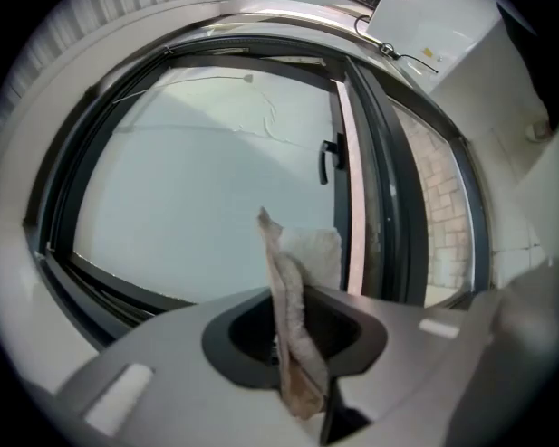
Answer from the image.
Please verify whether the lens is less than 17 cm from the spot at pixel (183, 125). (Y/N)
N.
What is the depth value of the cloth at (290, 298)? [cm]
9.5 cm.
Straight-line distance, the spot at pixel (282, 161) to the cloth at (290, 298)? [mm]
293 mm.
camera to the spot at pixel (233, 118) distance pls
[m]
0.302 m.
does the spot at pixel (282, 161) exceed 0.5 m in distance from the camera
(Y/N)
N.
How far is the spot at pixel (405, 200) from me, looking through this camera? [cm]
14.6 cm.
